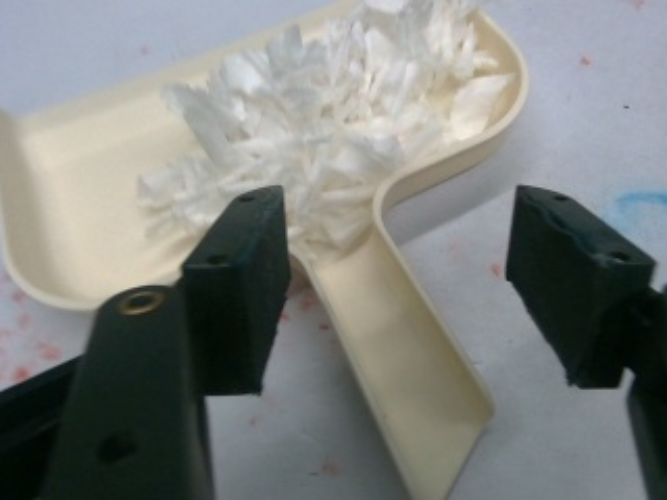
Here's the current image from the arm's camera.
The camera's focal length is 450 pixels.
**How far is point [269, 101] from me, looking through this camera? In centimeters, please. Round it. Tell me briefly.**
From the lens, point [269, 101] is about 14 centimeters away.

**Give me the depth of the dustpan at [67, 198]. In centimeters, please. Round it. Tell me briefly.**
Measured from the camera, the dustpan at [67, 198] is 17 centimeters away.

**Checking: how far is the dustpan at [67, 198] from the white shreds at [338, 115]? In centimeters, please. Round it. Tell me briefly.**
The distance separating the dustpan at [67, 198] and the white shreds at [338, 115] is roughly 10 centimeters.

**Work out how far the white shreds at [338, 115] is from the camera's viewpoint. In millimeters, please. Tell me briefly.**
Along the camera's viewing axis, the white shreds at [338, 115] is 143 millimeters out.

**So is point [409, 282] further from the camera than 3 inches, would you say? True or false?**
true

